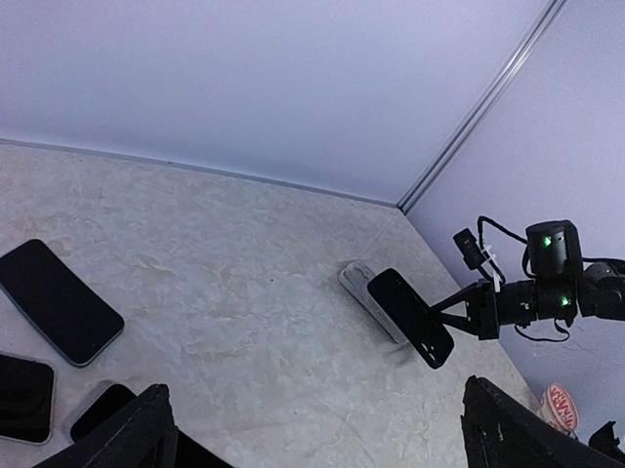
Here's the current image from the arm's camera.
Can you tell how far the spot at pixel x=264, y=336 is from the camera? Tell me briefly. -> 14.7 inches, roughly.
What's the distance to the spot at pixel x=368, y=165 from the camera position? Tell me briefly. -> 30.9 inches.
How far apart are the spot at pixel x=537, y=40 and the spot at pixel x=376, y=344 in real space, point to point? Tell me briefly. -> Around 33.1 inches, point to point.
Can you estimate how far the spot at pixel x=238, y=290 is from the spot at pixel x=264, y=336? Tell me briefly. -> Straight line: 2.7 inches.
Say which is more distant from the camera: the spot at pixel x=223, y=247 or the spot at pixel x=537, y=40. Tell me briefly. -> Looks like the spot at pixel x=537, y=40.
